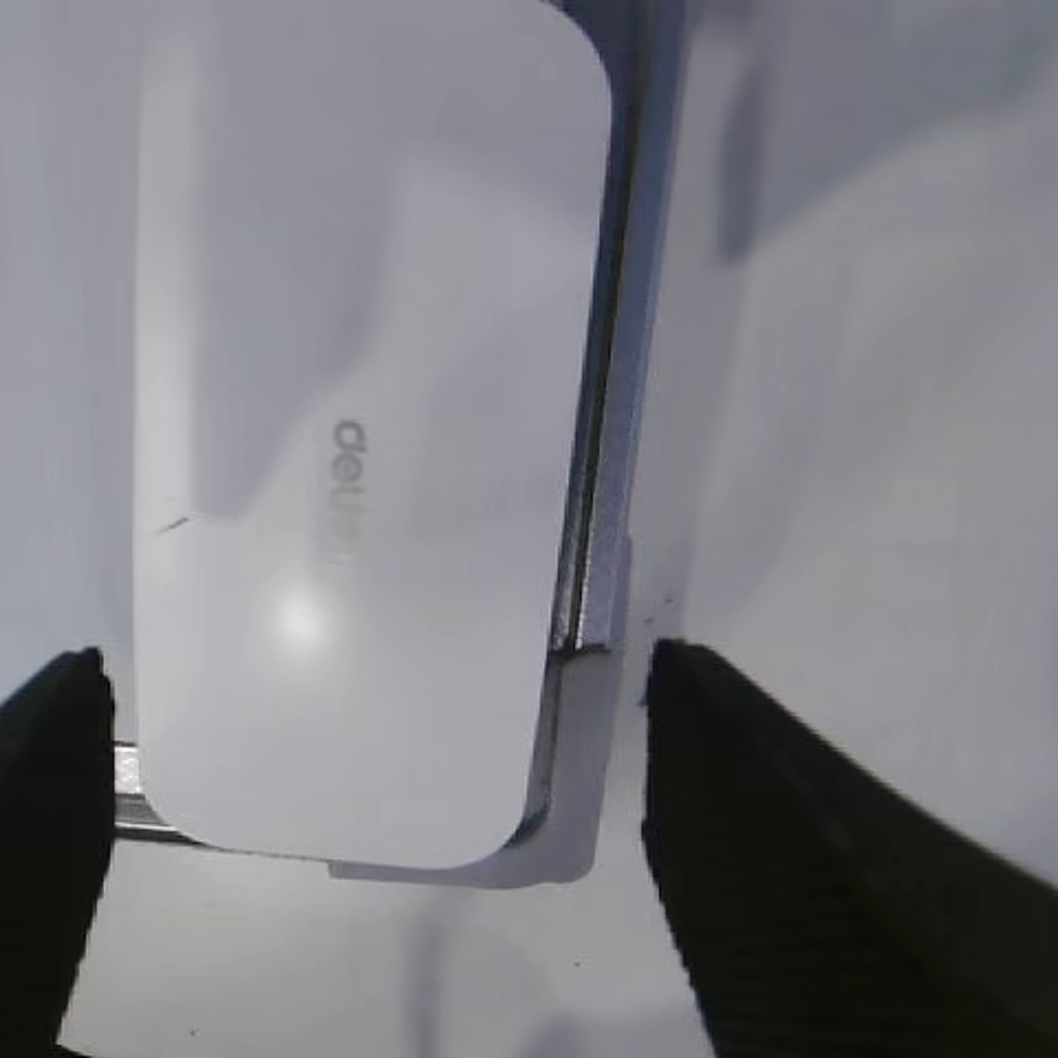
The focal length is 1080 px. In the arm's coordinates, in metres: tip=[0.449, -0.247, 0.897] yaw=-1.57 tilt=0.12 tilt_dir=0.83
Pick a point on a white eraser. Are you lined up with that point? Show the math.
White eraser: at (360, 422)
Going straight down, the gripper lands at: (392, 578)
Gap right in the image: about -0.005 m
Gap up in the image: about 0.023 m
Image right, in the arm's axes = (cos(yaw), sin(yaw)) = (cos(-1.57), sin(-1.57)) = (0.001, -1.000)
Image up, in the arm's axes = (-sin(yaw), cos(yaw)) = (1.000, 0.001)
Move = gap right * image right + gap up * image up = -0.005 * (0.001, -1.000) + 0.023 * (1.000, 0.001) = (0.023, 0.005) m
New position = tip + move = (0.449, -0.247) + (0.023, 0.005) = (0.472, -0.242) m
Distance to move = sqrt(0.023^2 + 0.005^2) = 0.024 m
Lined up (within 0.02 m)? 0.024 >= 0.02, so no
